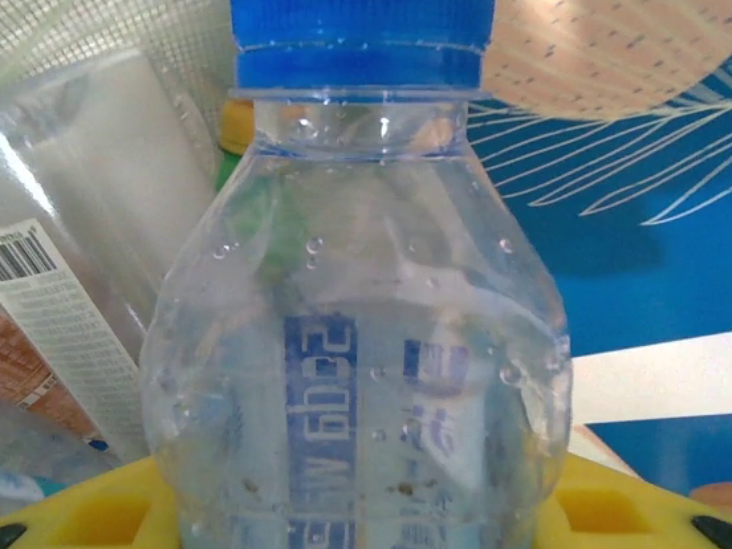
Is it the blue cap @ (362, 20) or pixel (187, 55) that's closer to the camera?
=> blue cap @ (362, 20)
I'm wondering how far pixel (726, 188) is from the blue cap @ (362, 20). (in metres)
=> 0.335
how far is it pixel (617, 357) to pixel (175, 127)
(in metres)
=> 0.432
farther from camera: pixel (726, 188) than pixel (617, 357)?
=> nope
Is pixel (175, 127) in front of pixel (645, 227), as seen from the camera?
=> yep
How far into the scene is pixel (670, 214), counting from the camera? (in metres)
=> 0.344
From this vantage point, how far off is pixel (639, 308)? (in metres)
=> 0.420
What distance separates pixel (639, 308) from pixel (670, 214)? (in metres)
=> 0.103
